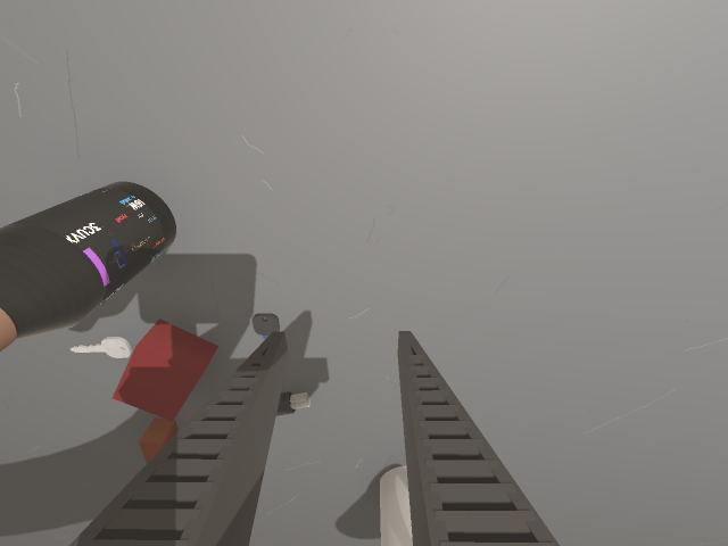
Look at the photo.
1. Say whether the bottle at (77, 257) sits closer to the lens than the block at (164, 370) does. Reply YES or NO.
YES
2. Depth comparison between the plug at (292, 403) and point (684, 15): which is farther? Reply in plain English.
Comparing the plug at (292, 403) with point (684, 15), the object at greater depth is the plug at (292, 403).
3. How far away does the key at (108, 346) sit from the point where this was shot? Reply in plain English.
Along the camera's viewing axis, the key at (108, 346) is 0.27 m out.
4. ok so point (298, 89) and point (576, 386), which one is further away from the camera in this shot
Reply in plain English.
Of point (298, 89) and point (576, 386), the more distant from the viewpoint is point (576, 386).
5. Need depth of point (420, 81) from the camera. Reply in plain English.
The picture puts point (420, 81) at a depth of 0.17 m.
